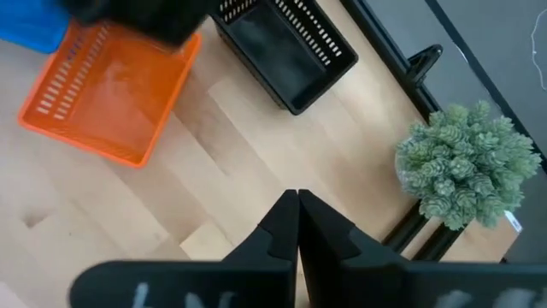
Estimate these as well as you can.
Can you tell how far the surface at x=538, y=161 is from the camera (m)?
About 0.29 m

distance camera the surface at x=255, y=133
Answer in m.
About 0.35 m

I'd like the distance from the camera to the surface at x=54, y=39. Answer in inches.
About 10 in

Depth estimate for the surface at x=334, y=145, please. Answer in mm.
About 384 mm

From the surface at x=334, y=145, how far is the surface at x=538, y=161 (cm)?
About 22 cm

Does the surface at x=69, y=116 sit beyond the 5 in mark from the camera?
Yep

